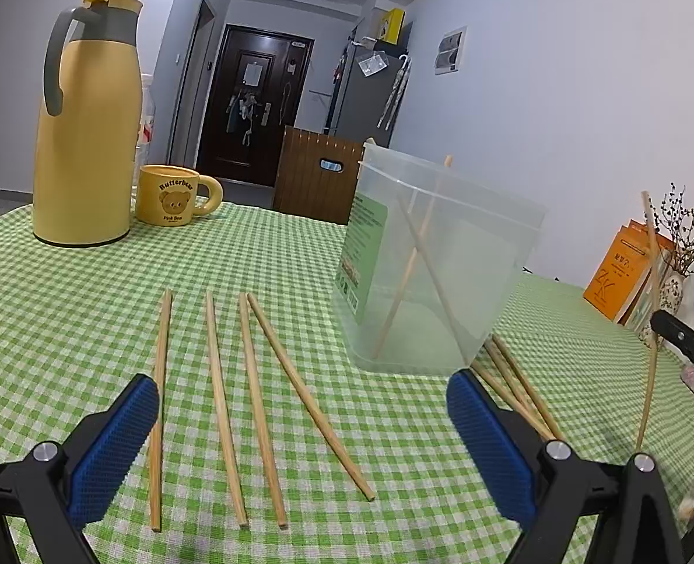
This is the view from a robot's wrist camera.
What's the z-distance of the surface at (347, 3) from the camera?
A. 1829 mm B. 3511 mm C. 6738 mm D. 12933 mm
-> B.
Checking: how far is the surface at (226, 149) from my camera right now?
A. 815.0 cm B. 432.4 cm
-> B.
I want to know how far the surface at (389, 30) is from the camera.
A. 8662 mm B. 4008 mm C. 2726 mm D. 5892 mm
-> C.
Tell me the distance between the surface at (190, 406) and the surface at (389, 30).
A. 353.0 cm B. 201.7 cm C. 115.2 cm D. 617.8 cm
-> A.
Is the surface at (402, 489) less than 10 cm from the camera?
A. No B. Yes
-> A.
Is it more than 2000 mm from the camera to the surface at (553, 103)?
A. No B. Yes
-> A.
